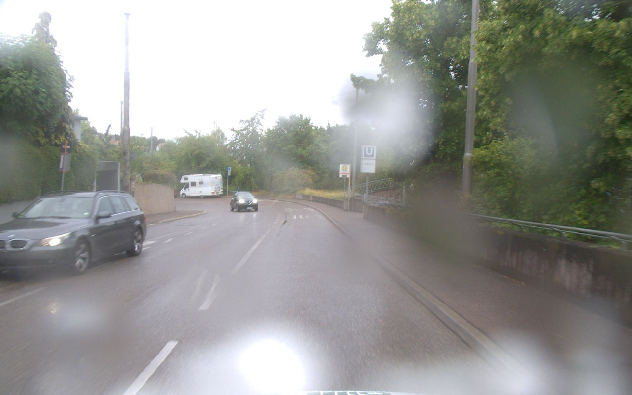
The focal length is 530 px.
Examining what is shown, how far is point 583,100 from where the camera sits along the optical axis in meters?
8.68

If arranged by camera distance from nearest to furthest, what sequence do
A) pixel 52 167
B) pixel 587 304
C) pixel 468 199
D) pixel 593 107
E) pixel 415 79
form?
1. pixel 587 304
2. pixel 593 107
3. pixel 468 199
4. pixel 415 79
5. pixel 52 167

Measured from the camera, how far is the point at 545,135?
390 inches

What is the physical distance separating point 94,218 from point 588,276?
360 inches

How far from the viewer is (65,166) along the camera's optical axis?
18791 millimetres

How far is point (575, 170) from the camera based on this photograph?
9728mm

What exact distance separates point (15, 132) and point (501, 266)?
1537 cm

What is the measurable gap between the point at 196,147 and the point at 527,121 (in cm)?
6921

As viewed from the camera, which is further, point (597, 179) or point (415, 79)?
point (415, 79)

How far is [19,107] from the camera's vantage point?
16855 millimetres

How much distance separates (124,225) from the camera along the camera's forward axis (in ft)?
38.4

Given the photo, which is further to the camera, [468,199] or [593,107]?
[468,199]

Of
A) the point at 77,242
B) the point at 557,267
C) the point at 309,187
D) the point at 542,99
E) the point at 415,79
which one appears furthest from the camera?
the point at 309,187

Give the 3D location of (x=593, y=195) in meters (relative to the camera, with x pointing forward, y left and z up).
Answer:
(9.68, -4.96, -0.01)

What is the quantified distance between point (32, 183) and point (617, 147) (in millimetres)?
16596

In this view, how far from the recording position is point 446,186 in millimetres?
18384

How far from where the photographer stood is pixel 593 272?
6924mm

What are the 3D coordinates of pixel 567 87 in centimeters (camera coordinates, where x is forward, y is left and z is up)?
(905, -420, 174)

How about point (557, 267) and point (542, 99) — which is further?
point (542, 99)

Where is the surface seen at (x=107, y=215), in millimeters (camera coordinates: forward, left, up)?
(11159, 4487, -424)

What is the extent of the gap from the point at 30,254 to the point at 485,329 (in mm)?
7758

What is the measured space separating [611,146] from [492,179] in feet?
23.6

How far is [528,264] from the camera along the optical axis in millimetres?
8846
